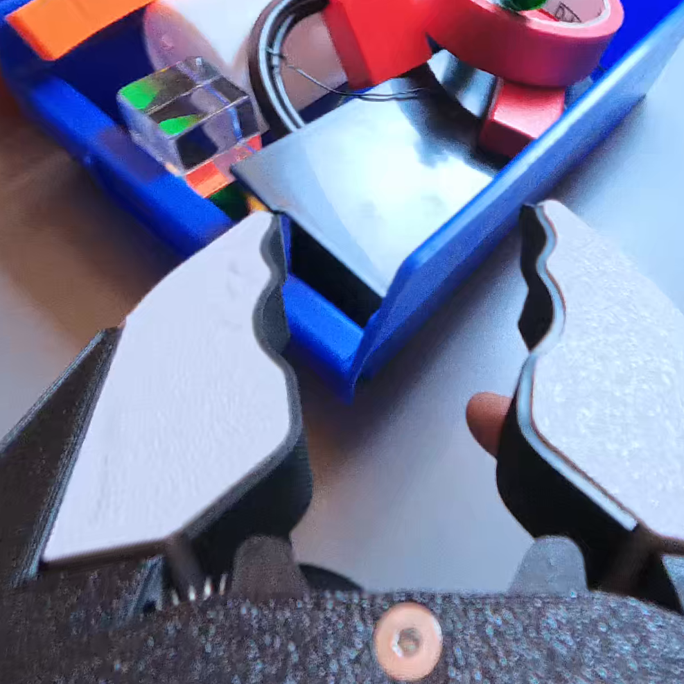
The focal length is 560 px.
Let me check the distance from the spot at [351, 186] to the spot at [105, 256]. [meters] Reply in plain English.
Taking depth into account, the spot at [351, 186] and the spot at [105, 256] are 0.125 meters apart.
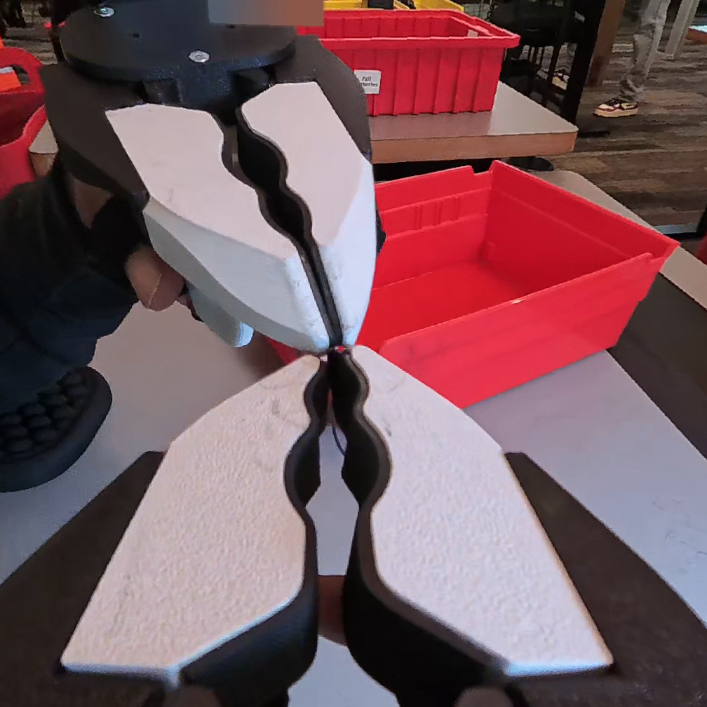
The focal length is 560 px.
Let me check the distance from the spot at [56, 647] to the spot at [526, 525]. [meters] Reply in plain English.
Taking depth into account, the spot at [56, 647] and the spot at [526, 525] are 0.063 meters apart.
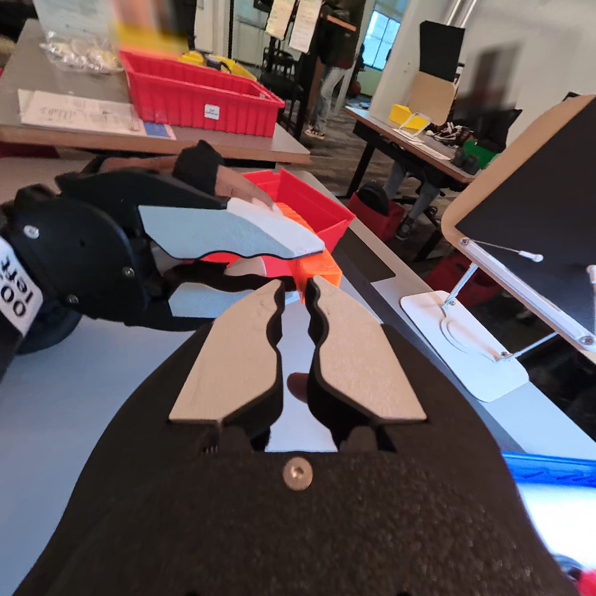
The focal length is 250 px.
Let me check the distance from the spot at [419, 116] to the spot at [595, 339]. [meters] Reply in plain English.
Taking depth into account, the spot at [419, 116] and the spot at [595, 339] are 2.087 meters apart.
